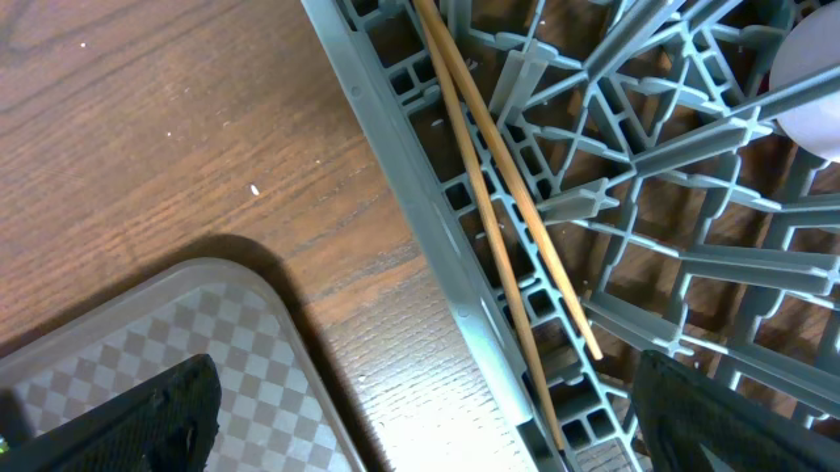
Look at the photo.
Prompt: How far to go forward till I'm level with the grey rack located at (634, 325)? Use m. No need to be exact.
Response: 0.06

Prompt: What lateral offset do the fingertips have to make up to be aligned with the grey rack? Use m. No need to be exact. Count right as positive.
Response: 0.08

